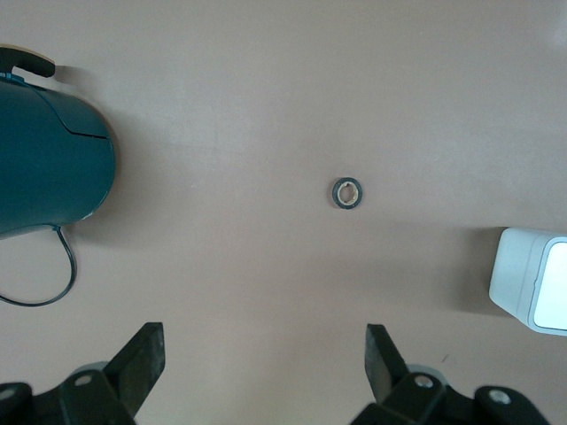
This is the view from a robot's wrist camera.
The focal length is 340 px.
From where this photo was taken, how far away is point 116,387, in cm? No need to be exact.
Estimated at 11 cm.
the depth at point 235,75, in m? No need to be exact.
Around 0.58 m.
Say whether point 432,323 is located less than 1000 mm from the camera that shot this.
yes
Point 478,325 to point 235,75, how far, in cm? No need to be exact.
Just about 63 cm.
